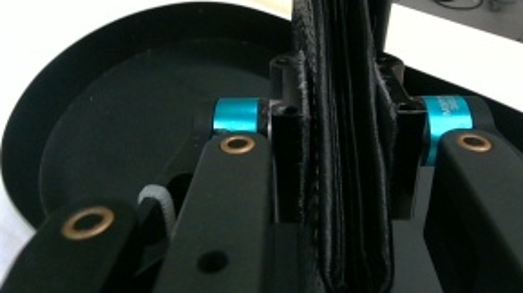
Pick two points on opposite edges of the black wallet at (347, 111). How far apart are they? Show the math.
True size ≈ 1.6 cm
Edge pixels: (309, 114), (377, 109)
Apparent size = √((377 - 309)² + (114 - 109)²) = 68 px
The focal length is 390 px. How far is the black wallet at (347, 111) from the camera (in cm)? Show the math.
Distance from the camera = focal length × true size / apparent size = 390 × 1.6 / 68 = 9.2 cm
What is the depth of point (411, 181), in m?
0.089
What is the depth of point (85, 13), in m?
0.282
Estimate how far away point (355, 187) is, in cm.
8.6
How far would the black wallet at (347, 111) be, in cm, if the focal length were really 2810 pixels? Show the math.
Distance from the camera = focal length × true size / apparent size = 2810 × 1.6 / 68 = 66.1 cm
